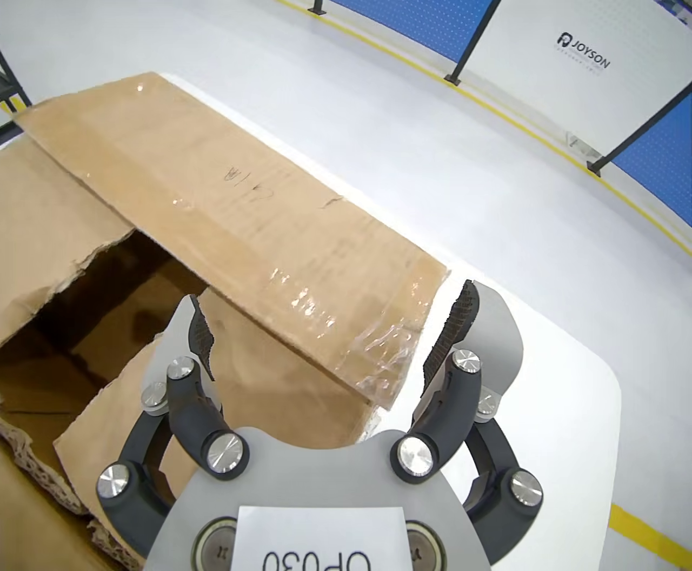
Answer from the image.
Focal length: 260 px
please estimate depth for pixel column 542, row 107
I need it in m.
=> 2.03 m
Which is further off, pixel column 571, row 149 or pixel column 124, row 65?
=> pixel column 571, row 149
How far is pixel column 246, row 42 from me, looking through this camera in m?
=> 1.79 m
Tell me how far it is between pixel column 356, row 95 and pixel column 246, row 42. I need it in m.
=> 0.90 m
